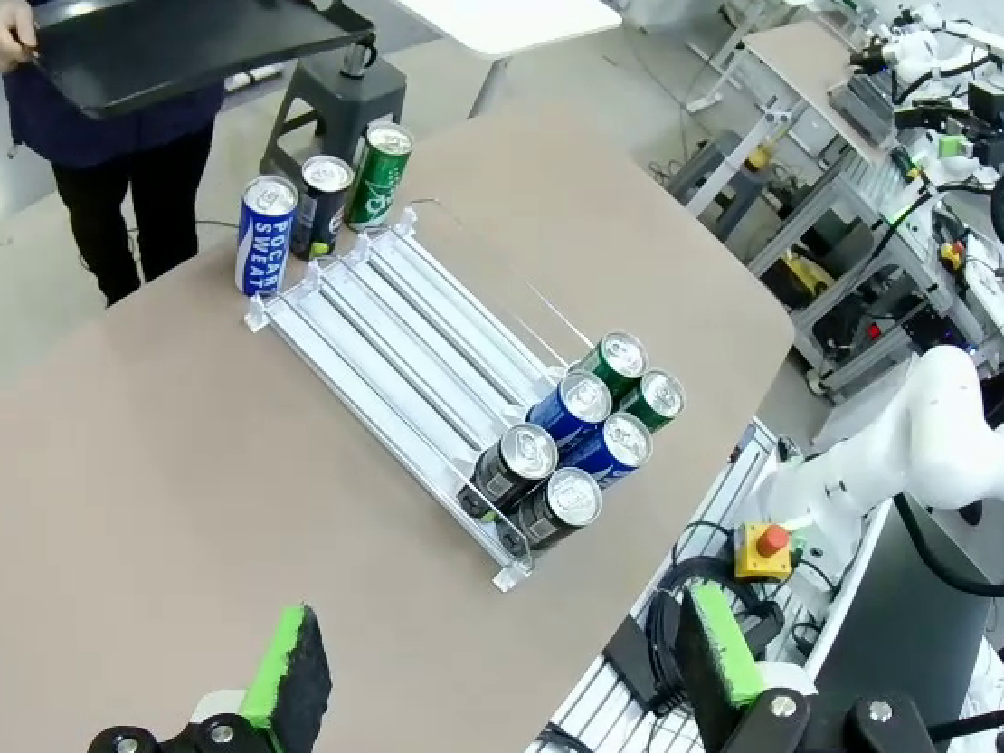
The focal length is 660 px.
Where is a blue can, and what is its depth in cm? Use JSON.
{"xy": [579, 402], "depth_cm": 56.4}
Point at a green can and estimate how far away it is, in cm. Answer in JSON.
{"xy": [389, 143], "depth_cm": 64.1}
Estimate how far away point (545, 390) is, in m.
0.73
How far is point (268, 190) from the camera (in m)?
0.57
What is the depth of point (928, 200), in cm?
169.1
